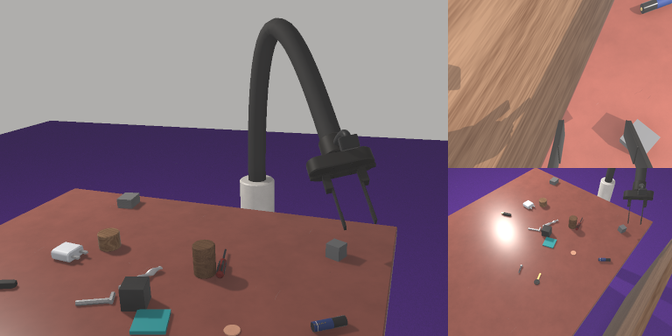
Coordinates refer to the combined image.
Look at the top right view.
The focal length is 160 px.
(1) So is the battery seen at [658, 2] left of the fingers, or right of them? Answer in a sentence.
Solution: Aligning the TCP with the battery seen at [658, 2] requires a shift to the right.
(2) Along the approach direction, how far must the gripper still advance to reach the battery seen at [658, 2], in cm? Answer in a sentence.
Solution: Depth-wise, along the approach, the battery seen at [658, 2] lies in front of the fingers by 16.8 centimetres.
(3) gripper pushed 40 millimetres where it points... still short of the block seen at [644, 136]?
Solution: Nope.
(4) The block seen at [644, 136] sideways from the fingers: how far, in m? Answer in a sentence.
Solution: The sideways correction needed to align the end effector with the block seen at [644, 136] is 0.050 metres to the right.
